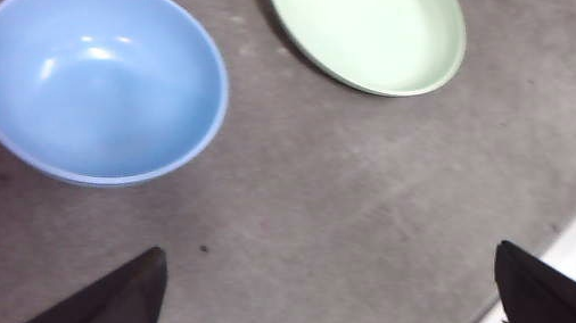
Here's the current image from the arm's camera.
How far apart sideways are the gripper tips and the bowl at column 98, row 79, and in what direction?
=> Left by 15.5 centimetres
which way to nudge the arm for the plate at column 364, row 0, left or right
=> Right
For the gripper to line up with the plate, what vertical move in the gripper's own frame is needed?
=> Up by 1.9 centimetres
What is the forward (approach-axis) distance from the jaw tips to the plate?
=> 40.0 centimetres
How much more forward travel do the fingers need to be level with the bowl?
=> 22.6 centimetres
